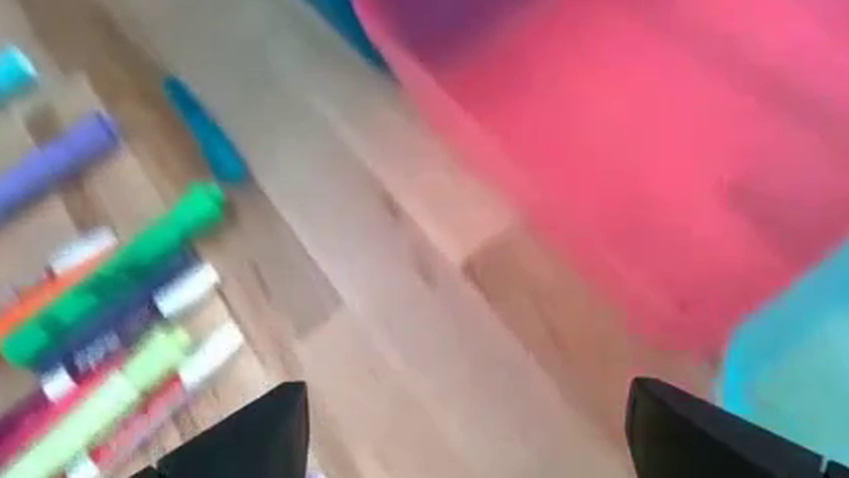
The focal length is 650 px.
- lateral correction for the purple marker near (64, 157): left
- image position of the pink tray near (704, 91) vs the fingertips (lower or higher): higher
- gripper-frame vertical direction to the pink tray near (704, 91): up
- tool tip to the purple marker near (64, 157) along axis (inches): 9.4
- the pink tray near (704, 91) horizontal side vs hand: right
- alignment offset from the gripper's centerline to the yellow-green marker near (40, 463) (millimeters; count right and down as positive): [-165, 102]
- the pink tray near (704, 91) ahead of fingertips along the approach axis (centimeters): 17.8
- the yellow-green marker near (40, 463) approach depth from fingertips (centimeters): 12.5
